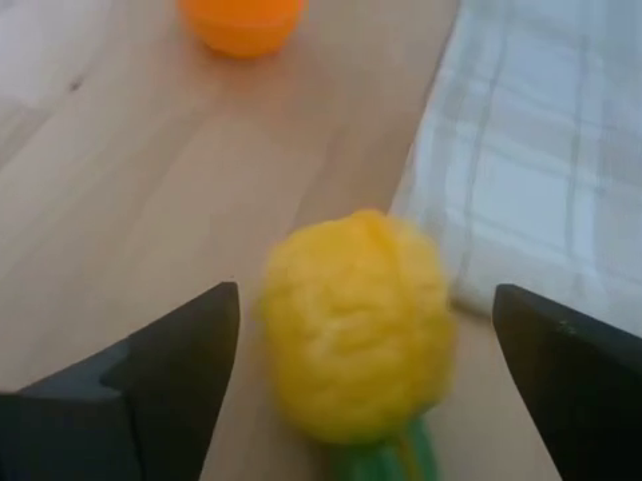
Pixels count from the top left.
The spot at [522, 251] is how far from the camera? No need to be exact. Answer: 6 in
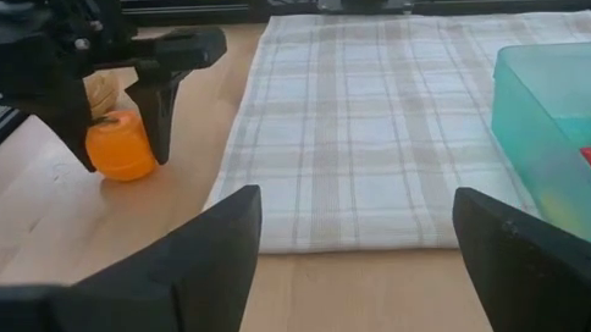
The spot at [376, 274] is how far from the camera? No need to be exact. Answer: 10 in
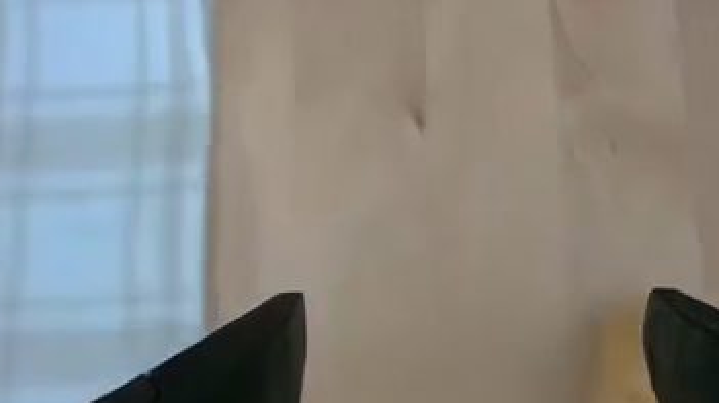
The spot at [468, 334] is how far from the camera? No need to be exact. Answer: 8 in
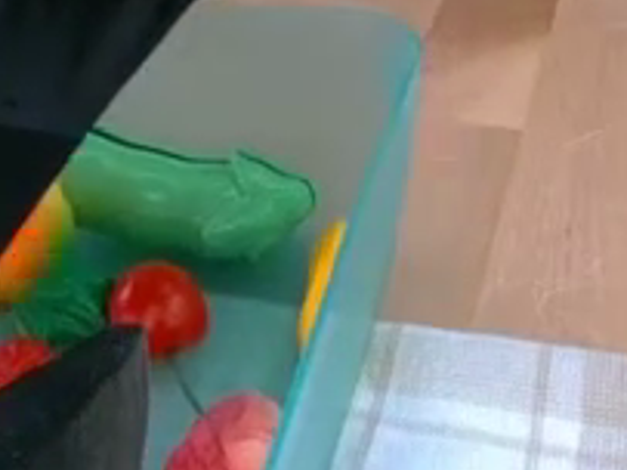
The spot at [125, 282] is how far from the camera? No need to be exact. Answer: 10 in
